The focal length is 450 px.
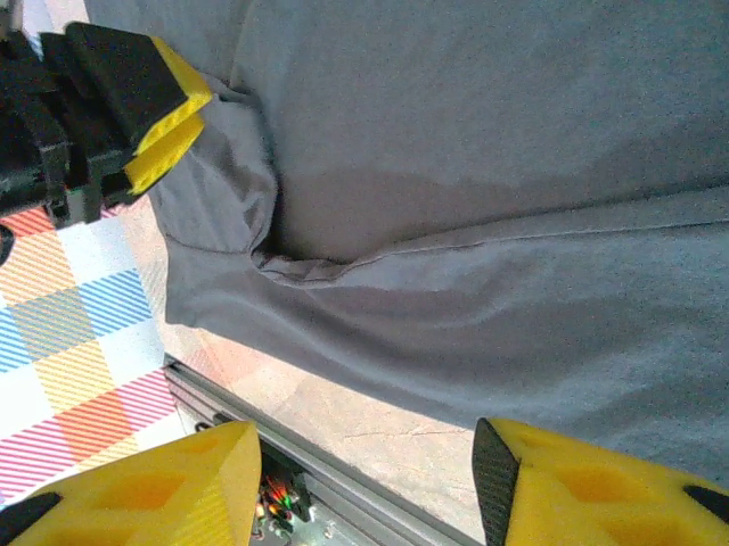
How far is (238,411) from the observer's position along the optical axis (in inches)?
21.06

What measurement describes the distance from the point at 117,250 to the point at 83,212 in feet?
1.732

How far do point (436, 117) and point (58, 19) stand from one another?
59.9 centimetres

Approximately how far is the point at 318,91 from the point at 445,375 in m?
0.174

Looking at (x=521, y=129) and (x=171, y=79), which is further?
(x=171, y=79)

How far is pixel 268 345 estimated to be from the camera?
0.409 m

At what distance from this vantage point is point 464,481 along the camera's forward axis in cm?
26.7

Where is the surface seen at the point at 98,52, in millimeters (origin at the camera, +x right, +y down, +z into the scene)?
(-119, -102, 203)

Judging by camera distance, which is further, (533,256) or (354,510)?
(354,510)

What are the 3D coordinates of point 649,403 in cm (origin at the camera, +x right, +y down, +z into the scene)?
(11.1, 4.9, 17.0)

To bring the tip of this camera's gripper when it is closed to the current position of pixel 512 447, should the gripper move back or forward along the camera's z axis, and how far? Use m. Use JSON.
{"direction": "back", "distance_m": 0.018}

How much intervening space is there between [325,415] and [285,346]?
0.220 ft

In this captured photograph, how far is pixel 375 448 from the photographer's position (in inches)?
13.01

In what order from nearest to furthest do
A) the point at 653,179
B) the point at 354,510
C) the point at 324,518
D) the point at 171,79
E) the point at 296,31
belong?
the point at 653,179, the point at 171,79, the point at 296,31, the point at 354,510, the point at 324,518

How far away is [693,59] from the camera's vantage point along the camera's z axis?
0.423 feet

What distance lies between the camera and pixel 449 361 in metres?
0.243

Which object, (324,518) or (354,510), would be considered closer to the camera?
(354,510)

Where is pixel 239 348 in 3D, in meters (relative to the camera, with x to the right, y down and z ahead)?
(-0.124, 0.077, 0.464)

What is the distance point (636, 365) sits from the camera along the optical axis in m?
0.169

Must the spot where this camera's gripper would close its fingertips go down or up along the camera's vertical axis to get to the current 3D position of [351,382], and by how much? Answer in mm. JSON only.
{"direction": "down", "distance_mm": 43}

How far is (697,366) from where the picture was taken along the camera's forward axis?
15.4 centimetres

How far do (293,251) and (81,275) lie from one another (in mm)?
508

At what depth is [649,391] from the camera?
169 mm

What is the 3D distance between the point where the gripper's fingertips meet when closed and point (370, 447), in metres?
0.261

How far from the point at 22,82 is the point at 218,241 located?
0.236m

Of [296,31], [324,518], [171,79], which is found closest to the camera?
[171,79]

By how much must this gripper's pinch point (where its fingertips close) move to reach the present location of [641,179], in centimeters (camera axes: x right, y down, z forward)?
(9.3, -6.7, 5.5)
